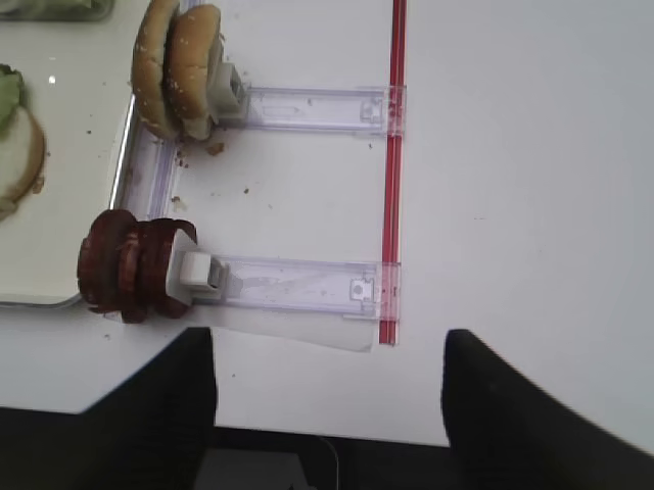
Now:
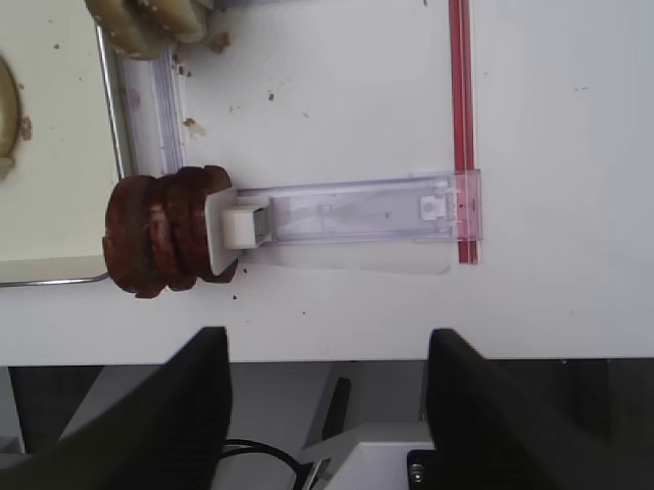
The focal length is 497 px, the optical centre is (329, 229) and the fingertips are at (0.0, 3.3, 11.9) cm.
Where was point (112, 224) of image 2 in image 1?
[95, 229]
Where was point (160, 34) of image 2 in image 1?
[176, 119]
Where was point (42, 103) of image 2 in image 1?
[60, 171]
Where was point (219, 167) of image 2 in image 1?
[189, 223]
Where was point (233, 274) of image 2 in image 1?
[182, 314]
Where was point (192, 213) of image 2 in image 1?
[161, 243]
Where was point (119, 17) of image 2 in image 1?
[154, 92]
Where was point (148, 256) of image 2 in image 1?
[113, 272]
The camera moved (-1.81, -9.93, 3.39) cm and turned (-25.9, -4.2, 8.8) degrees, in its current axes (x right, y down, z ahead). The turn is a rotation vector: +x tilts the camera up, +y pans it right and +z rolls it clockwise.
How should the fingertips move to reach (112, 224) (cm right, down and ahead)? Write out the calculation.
In image 1: (95, 229)
Lens distortion: small
With the camera's turn undone = (95, 229) rotated by (25.9, 4.2, -8.8) degrees = (104, 30)
Disparity in y = 30 - 224 = -194 px
Pixels from centre = 30 - 229 = -199 px
Depth = (focal length · move down - pixels from centre · move ahead) / disparity = (497 · (-9.93) - (-199) · 3.39) / (-194) = (-4935.21 - (-674.61)) / (-194) = -4260.6 / (-194) = 22.0 cm
Right of the camera = (x - centre x) · depth / focal length = (112 - 329) · 22.0 / 497 = -9.6 cm
Down from the camera = (y - centre y) · depth / focal length = (224 - 229) · 22.0 / 497 = -0.2 cm
From the fingertips = (right, down, depth) - fingertips = (-9.6, -0.2, 22.0) - (0.0, 3.3, 11.9) = (-9.6, -3.5, 10.1) cm
Between the fingers? no
